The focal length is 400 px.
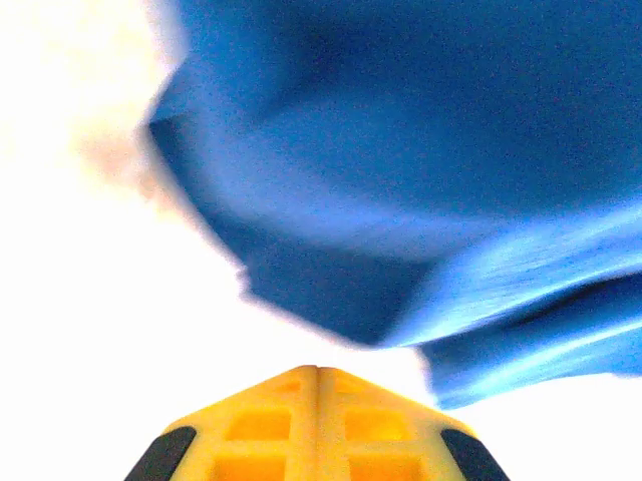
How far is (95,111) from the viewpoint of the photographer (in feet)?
0.865

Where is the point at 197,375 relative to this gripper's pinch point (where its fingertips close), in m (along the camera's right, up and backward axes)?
(-0.075, -0.049, -0.154)

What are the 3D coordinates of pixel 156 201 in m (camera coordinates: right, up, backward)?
(-0.107, 0.029, -0.268)

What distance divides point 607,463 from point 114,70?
2.184 ft

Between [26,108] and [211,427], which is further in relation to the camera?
[26,108]

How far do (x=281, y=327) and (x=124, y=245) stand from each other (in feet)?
0.397

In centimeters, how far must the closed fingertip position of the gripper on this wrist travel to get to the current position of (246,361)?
18.7

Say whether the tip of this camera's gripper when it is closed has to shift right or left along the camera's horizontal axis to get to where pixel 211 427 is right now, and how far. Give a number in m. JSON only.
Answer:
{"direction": "left", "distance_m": 0.018}

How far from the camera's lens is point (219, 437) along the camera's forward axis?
6.2 cm

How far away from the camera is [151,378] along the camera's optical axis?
233mm

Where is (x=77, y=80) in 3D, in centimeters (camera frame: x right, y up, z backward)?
(-16.0, 11.0, -26.3)

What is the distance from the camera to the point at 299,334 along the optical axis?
0.297 m

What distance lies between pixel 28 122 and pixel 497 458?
18.43 inches

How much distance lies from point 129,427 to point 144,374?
0.095ft

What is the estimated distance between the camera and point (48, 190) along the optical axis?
23.3 cm

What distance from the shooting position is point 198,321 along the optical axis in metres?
0.259

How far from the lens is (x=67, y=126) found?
0.823 ft

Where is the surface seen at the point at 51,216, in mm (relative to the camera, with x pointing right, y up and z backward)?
(-155, 16, -230)

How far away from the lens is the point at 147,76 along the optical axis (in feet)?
0.963

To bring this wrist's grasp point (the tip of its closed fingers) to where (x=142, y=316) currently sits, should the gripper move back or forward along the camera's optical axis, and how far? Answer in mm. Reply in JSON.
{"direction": "forward", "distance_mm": 148}

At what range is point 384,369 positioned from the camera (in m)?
0.332

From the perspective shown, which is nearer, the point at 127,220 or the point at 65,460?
the point at 65,460

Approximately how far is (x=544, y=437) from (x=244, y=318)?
369 mm

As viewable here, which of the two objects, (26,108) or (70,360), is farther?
(26,108)

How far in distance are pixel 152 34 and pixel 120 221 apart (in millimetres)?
161

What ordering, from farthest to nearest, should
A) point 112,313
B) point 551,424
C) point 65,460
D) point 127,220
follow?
point 551,424 > point 127,220 > point 112,313 > point 65,460

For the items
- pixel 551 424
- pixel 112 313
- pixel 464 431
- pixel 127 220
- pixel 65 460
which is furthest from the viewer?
pixel 551 424
